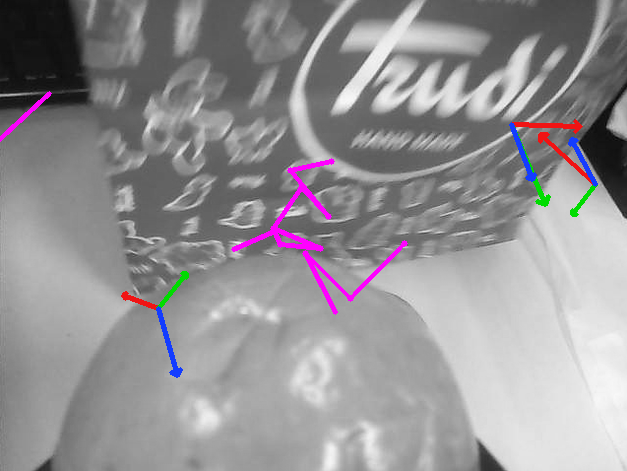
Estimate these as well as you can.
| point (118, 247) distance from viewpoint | 0.253 m. |
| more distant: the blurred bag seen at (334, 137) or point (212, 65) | The blurred bag seen at (334, 137). |
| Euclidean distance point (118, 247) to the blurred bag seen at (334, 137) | 0.149 m. |
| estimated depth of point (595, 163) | 0.401 m. |
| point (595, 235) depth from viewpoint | 0.367 m. |
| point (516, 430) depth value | 0.284 m. |
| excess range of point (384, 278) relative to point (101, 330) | 0.061 m. |
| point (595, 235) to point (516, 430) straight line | 0.181 m. |
